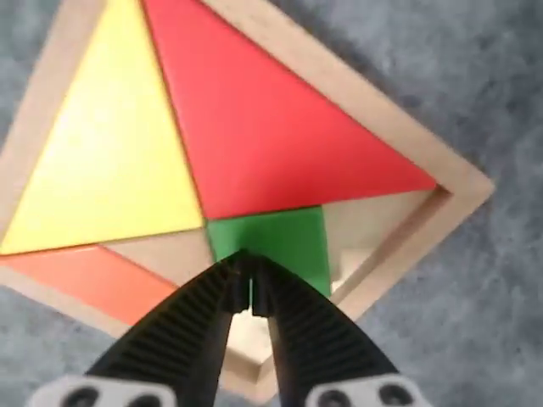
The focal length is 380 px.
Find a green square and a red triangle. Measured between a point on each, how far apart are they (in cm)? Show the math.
Green square: pixel (279, 242), depth ≈ 12.4 cm
Red triangle: pixel (263, 127), depth ≈ 10.8 cm
Difference across the image ≈ 3.5 cm
Depth difference = 12.4 − 10.8 = 1.6 cm
Distance = √(difference across the image² + depth difference²) = √(3.5² + 1.6²) = 3.8 cm
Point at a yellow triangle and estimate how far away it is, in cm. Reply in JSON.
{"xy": [110, 152], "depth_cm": 11.2}
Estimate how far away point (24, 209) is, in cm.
12.1
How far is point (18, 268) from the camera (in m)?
0.131
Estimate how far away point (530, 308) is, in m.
0.144
